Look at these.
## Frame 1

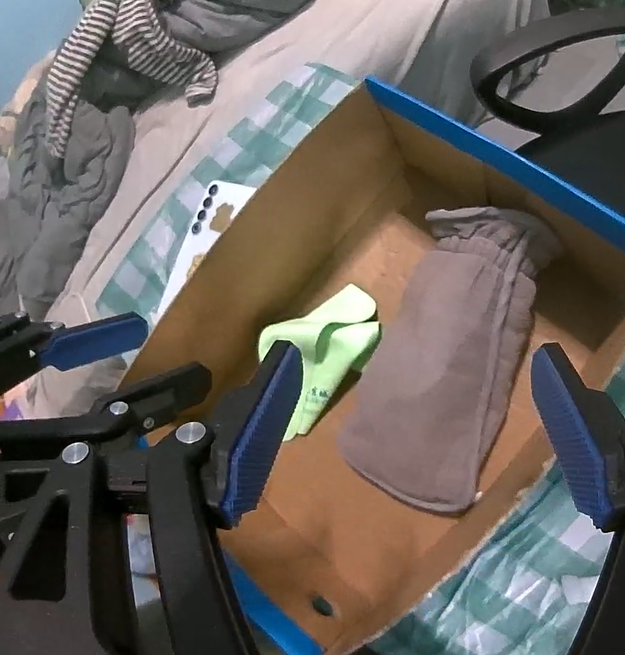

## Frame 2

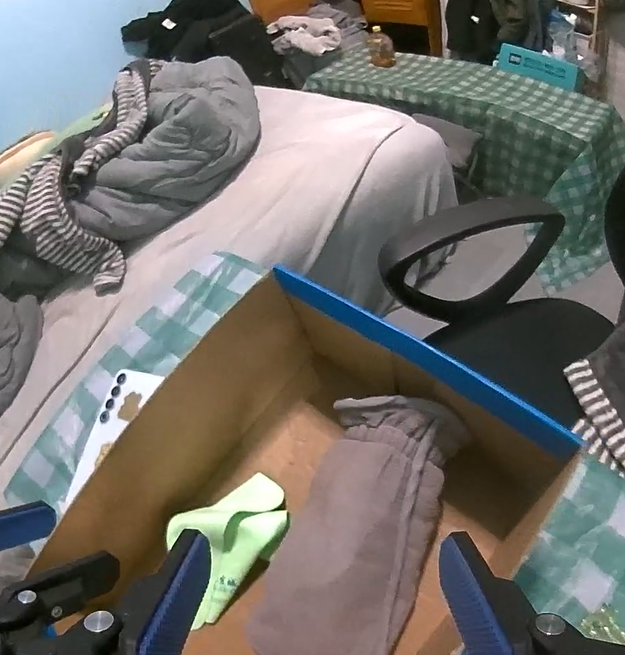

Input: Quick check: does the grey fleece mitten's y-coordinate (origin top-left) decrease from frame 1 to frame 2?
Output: no
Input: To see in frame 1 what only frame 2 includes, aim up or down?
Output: up
